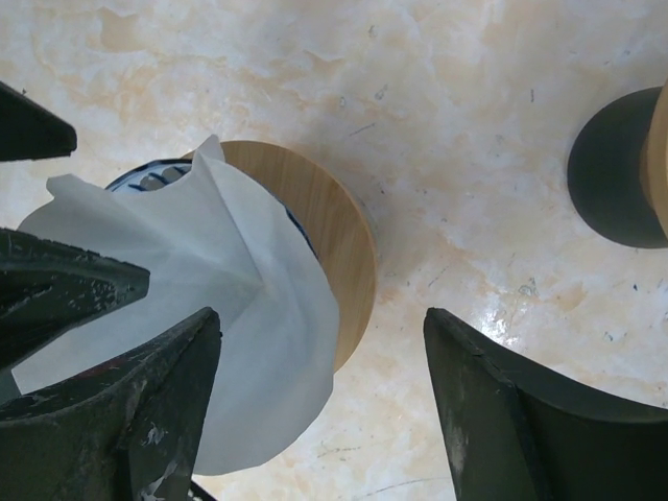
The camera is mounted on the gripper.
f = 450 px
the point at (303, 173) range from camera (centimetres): 19.2
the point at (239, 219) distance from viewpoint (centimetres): 14.3
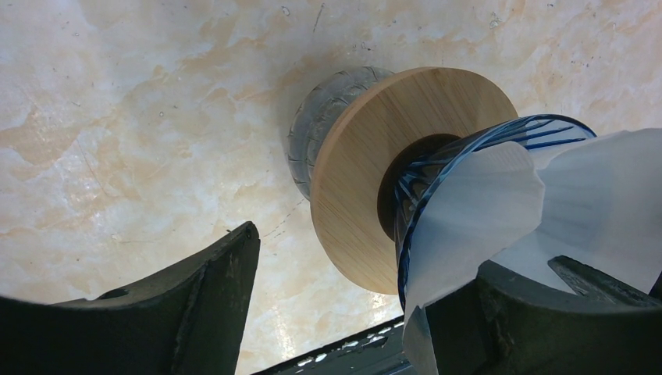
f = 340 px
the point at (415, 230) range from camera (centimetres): 11.4
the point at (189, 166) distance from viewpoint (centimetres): 22.9
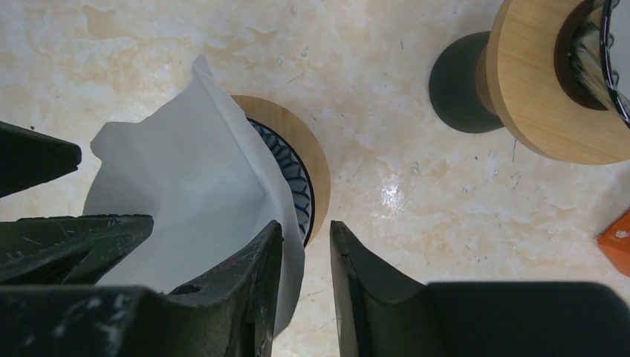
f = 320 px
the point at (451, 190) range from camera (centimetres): 32.5
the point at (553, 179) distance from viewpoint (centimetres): 32.4
